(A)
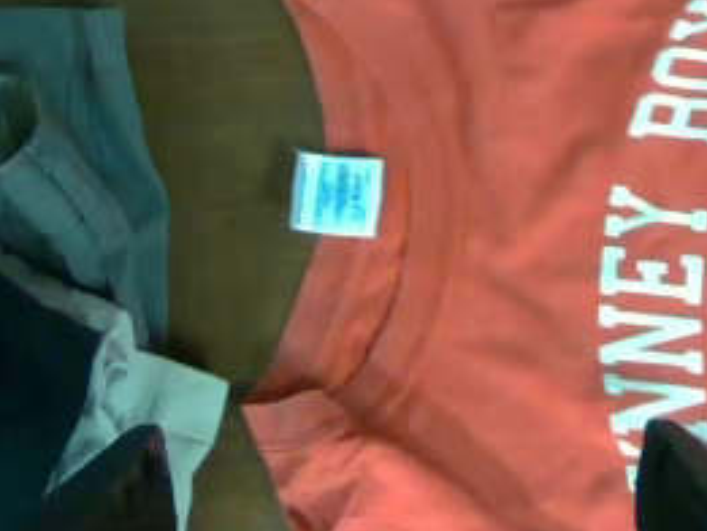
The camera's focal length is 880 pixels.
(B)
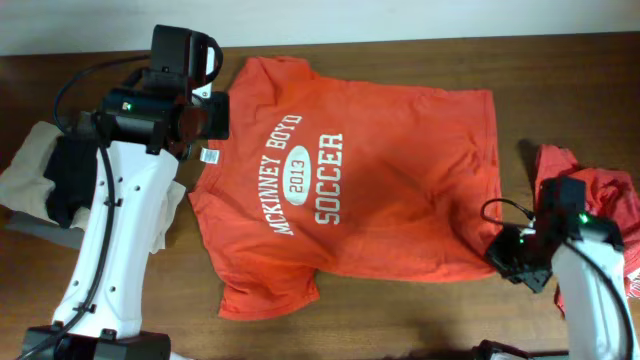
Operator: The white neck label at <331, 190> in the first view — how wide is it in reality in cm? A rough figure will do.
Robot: 4 centimetres
